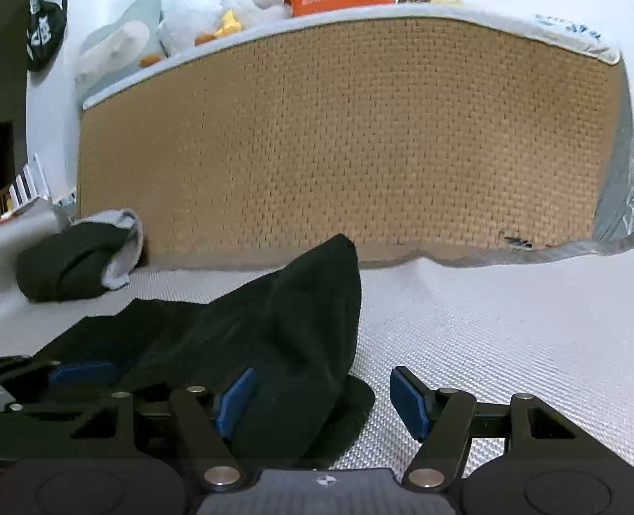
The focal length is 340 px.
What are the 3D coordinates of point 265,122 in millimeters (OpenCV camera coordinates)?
(-76, -201, 483)

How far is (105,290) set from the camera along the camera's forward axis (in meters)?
0.498

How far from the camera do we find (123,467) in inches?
1.94

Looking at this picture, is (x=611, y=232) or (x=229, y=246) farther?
(x=229, y=246)

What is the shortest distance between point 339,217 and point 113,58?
1.972ft

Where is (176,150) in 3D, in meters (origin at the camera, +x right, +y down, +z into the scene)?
(-0.248, -0.192, 0.559)

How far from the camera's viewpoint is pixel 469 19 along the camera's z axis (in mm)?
332

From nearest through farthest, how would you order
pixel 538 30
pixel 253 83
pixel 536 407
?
1. pixel 536 407
2. pixel 538 30
3. pixel 253 83

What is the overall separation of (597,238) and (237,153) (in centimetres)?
51.4

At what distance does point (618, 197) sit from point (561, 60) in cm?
18.2

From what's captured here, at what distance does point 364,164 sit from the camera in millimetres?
432

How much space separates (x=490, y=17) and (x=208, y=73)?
434mm

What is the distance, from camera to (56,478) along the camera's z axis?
40mm

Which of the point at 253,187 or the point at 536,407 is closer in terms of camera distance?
the point at 536,407

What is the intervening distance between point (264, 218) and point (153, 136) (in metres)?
0.298

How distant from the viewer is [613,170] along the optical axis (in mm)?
298

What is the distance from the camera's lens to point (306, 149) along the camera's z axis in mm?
463

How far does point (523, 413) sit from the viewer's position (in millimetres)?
70

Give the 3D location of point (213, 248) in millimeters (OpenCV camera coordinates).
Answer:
(-167, -17, 543)

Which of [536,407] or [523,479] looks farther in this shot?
[536,407]

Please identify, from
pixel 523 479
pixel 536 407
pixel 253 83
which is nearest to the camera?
pixel 523 479

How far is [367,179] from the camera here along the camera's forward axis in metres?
0.433

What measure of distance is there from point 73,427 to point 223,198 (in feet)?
1.622
